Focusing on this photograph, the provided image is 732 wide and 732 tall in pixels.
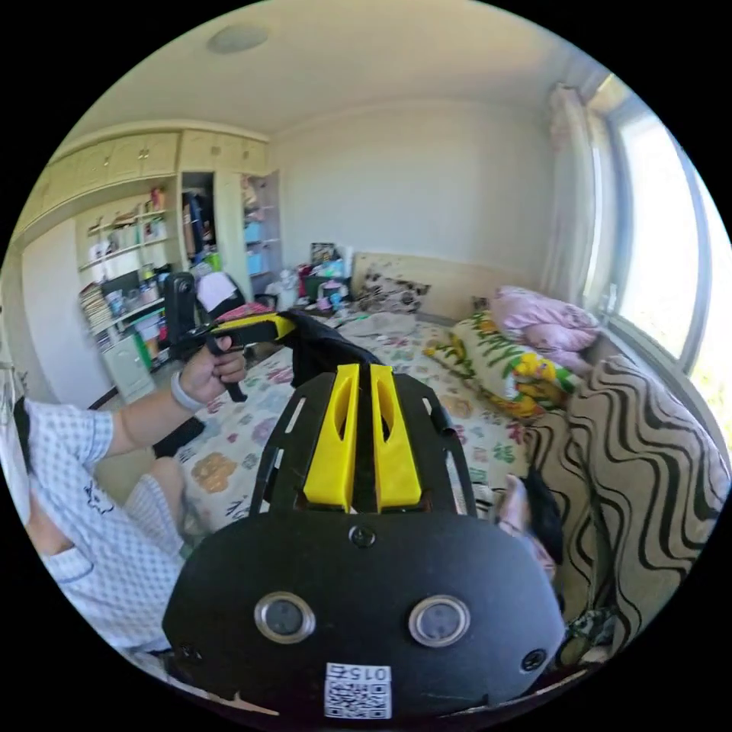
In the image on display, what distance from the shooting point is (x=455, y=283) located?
1.94 meters

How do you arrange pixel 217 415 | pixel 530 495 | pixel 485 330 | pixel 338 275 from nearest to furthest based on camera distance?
pixel 530 495
pixel 217 415
pixel 485 330
pixel 338 275

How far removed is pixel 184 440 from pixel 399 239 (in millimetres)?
2477

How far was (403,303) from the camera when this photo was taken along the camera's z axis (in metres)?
2.00

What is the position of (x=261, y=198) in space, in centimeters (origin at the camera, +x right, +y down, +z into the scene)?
(-153.1, -252.4, 230.1)

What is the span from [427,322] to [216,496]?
7.038ft

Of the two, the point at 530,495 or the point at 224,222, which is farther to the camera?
the point at 224,222

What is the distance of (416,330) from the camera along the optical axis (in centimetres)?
192.0

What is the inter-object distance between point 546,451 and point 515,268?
5.833 ft

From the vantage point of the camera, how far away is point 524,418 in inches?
36.58

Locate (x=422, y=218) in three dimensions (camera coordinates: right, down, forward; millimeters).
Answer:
(574, -1569, 1831)

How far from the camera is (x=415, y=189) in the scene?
5.551 feet

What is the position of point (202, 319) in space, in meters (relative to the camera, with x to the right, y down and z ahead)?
(-2.113, -0.681, 2.250)

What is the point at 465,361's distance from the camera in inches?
51.58

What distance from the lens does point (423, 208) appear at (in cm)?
177.0

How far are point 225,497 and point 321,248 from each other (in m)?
2.71

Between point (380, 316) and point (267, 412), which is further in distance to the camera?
point (380, 316)

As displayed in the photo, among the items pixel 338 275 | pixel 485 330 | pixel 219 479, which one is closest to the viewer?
pixel 219 479

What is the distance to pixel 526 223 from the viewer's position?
138.8 centimetres

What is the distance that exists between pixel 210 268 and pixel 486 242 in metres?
3.13

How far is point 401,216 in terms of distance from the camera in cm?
190.3

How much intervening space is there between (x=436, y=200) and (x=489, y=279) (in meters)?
0.95

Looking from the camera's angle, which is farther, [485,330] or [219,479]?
[485,330]
